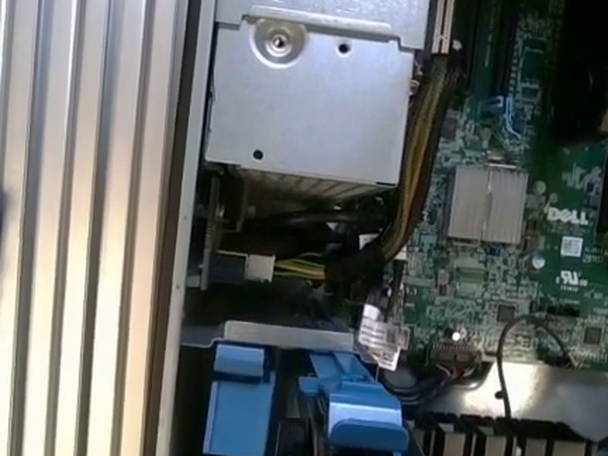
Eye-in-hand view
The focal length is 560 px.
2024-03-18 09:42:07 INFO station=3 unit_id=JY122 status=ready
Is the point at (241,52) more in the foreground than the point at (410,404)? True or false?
True

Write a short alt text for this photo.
The inside of an open computer, with a metal box, bundled cables, blue plastic parts and a green circuit board.

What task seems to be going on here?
Someone or a robot seems to be inspecting or servicing the inside of an open computer.

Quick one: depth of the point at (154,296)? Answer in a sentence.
It's 345 mm away.

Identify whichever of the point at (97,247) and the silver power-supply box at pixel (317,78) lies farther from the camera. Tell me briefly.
the point at (97,247)

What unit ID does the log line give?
The log line gives the unit ID as JY122.

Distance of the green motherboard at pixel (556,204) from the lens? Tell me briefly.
Somewhere near 339 mm.

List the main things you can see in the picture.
Silver metal box, green circuit board, heatsink, cables, blue plastic parts, ridged metal panel

